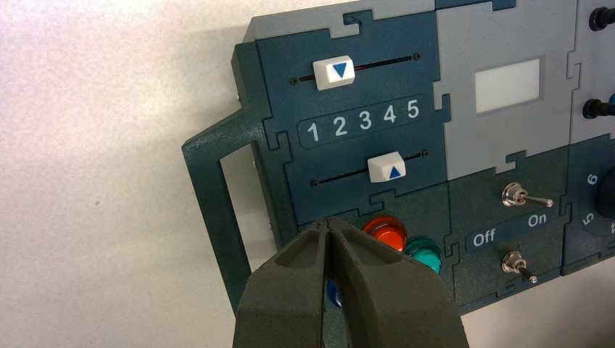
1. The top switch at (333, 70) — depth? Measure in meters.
About 0.157 meters.
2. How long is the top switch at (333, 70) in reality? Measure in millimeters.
About 20 millimeters.
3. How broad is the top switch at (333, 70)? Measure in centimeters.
About 1.4 centimeters.
